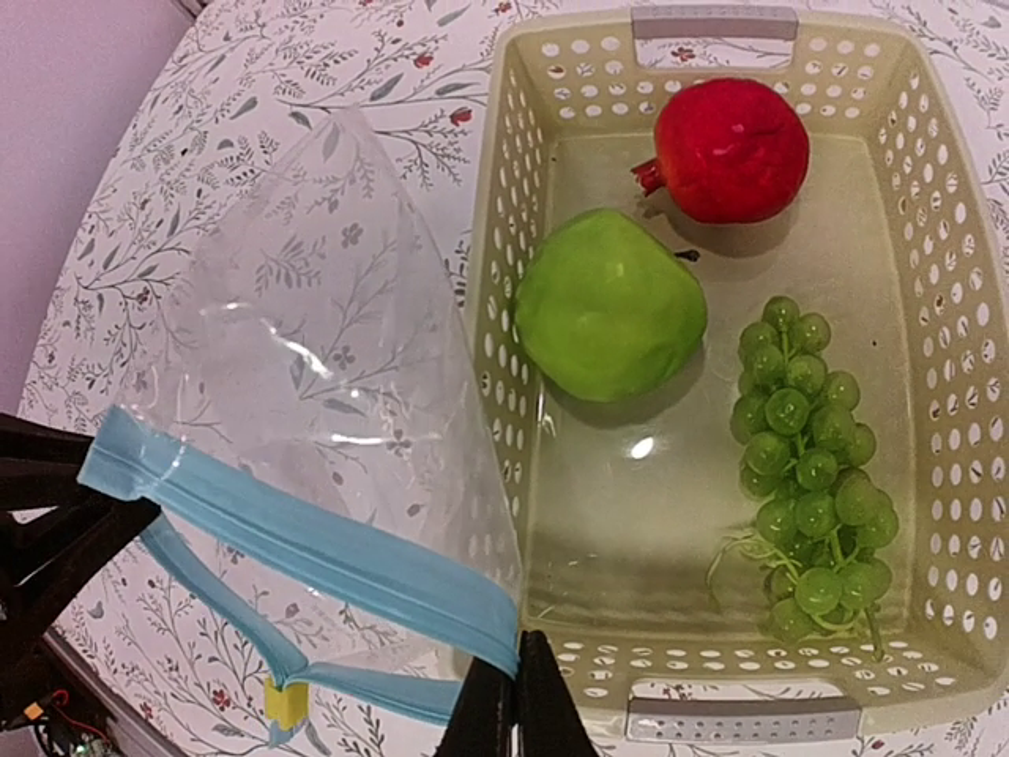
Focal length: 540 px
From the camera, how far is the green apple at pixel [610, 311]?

About 0.186 metres.

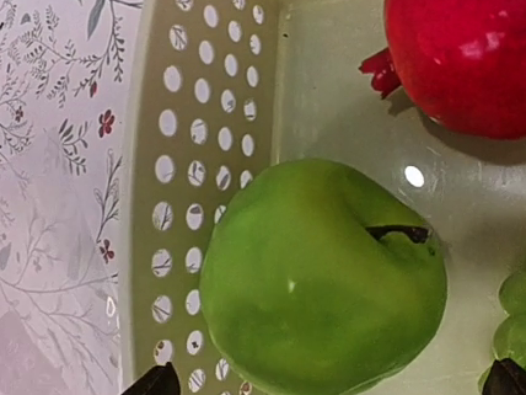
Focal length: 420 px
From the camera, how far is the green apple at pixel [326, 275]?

About 0.098 metres.

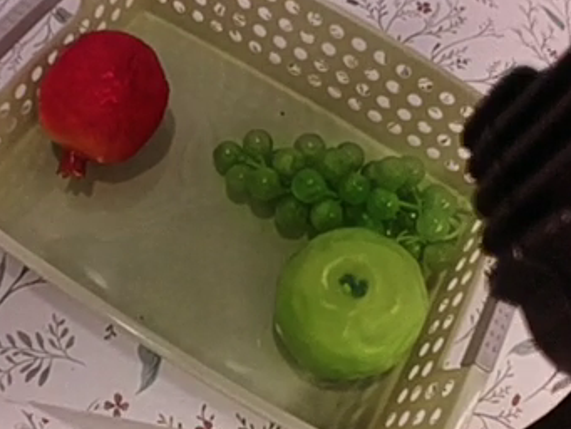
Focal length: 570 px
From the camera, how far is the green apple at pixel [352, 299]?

About 0.255 metres.

